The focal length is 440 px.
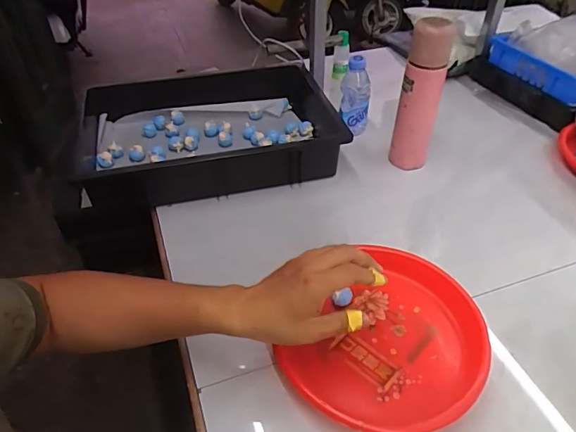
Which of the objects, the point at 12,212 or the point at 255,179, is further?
the point at 12,212

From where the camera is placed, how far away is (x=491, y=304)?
23.43 inches

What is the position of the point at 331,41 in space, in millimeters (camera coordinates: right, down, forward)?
(91, -367, 930)

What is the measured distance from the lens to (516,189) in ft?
2.491

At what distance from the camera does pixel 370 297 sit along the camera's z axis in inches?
23.50

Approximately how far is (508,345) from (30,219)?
65.94 inches

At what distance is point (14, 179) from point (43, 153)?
0.589ft

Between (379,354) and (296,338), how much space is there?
0.142 meters

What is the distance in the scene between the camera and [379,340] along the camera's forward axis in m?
0.550

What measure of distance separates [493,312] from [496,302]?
0.018 metres

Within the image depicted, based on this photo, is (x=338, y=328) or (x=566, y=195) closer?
(x=338, y=328)

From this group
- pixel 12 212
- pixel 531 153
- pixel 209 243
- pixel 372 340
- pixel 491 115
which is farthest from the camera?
pixel 12 212

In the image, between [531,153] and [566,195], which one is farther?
[531,153]

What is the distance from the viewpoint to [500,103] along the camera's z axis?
98.1cm

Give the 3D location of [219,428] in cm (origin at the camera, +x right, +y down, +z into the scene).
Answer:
(-7.4, 22.9, 47.8)

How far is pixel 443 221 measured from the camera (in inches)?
27.67

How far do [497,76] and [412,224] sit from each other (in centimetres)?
51.0

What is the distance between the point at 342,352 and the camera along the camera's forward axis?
53.7 centimetres

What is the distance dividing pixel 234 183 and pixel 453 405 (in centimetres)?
45.1

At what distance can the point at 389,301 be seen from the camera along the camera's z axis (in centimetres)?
59.4

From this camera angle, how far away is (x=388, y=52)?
122.5 centimetres

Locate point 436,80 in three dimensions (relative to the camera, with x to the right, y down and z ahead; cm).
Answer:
(23.0, -21.1, 69.0)

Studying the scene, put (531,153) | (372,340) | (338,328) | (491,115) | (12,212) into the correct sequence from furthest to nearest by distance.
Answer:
(12,212) > (491,115) > (531,153) > (372,340) > (338,328)
